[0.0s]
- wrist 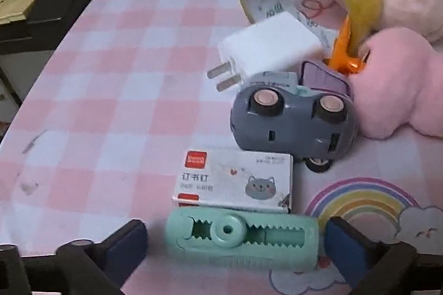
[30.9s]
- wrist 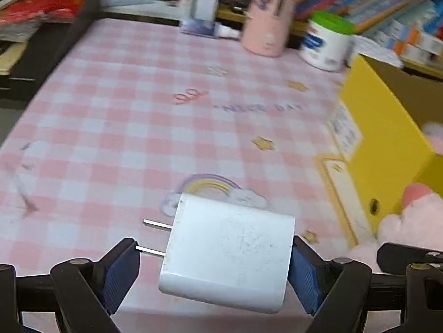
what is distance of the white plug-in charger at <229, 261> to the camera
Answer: About 5.0 in from the camera.
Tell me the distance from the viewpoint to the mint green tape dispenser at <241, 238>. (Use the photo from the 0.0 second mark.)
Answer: The mint green tape dispenser at <241, 238> sits about 5.6 in away.
